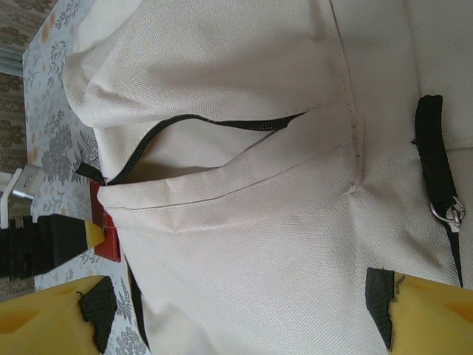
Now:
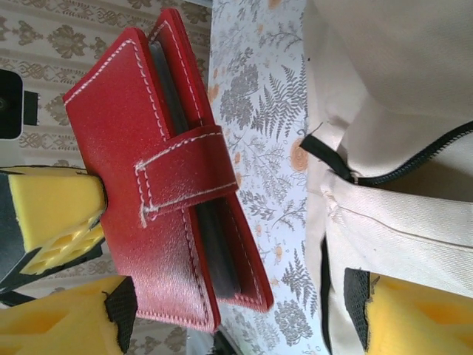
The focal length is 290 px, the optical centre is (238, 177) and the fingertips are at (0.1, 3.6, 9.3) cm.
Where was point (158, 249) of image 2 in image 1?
out of view
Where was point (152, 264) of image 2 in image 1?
out of view
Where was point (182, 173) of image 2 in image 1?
out of view
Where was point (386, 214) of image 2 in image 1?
[126, 199]
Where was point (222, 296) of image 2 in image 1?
out of view
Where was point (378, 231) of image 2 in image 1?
[128, 215]
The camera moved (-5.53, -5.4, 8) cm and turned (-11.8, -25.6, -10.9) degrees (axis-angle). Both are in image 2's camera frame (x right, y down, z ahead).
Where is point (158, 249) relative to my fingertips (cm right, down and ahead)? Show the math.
In image 1: out of view, so can't triangulate
Depth by eye ≈ 11.0 cm
Right of the camera = (x - centre x) * depth / focal length = (158 - 238) * 11.0 / 290 = -3.0 cm
Down from the camera = (y - centre y) * depth / focal length = (249 - 177) * 11.0 / 290 = 2.7 cm
Offset = (right, down, depth) - fingertips = (-3.0, 2.7, 11.0) - (0.1, 3.6, 9.3) = (-3.1, -0.9, 1.7) cm
Would closing now pinch that exact spot? no
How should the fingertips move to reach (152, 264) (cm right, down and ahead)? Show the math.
In image 1: out of view, so can't triangulate
Depth by eye ≈ 11.4 cm
Right of the camera = (x - centre x) * depth / focal length = (152 - 238) * 11.4 / 290 = -3.4 cm
Down from the camera = (y - centre y) * depth / focal length = (264 - 177) * 11.4 / 290 = 3.4 cm
Offset = (right, down, depth) - fingertips = (-3.4, 3.4, 11.4) - (0.1, 3.6, 9.3) = (-3.5, -0.2, 2.1) cm
Would closing now pinch that exact spot? no
